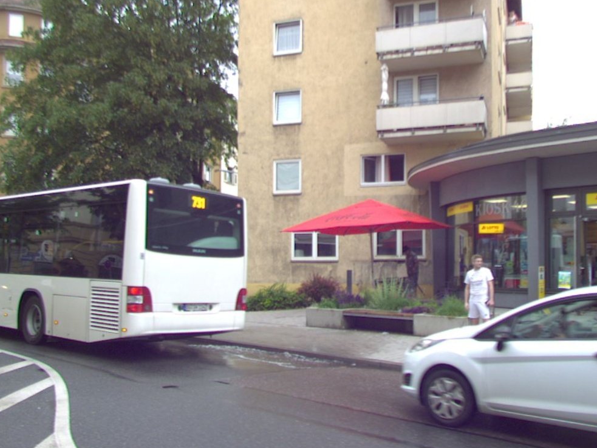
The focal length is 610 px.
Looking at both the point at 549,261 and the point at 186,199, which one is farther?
the point at 549,261

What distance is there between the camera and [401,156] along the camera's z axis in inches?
888

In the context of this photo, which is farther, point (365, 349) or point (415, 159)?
point (415, 159)

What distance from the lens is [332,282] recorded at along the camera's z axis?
23074 millimetres

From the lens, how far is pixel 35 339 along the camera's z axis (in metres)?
11.5

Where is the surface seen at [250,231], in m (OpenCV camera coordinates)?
(-0.87, 0.14, 11.08)

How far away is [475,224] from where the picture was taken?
61.5 feet

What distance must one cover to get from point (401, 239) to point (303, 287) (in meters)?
4.26

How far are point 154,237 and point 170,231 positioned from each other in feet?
1.01

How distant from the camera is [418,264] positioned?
19197mm

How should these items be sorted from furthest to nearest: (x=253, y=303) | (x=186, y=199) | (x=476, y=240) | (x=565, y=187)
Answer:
(x=476, y=240) > (x=565, y=187) > (x=253, y=303) > (x=186, y=199)

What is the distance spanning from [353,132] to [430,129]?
9.61ft

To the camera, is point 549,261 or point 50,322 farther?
point 549,261

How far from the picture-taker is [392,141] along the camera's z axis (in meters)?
21.6

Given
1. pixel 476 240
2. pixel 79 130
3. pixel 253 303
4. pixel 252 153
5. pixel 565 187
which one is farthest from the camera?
pixel 79 130

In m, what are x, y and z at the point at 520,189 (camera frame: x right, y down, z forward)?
(5.82, -0.86, 15.75)

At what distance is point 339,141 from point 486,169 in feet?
25.7

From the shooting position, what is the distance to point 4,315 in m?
12.5

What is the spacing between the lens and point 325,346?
11812 millimetres

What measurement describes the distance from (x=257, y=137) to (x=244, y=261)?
47.7 feet

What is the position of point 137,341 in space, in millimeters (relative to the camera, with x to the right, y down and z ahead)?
(-2462, 1752, 9283)

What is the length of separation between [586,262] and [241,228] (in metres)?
8.71

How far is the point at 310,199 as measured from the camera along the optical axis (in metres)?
23.7
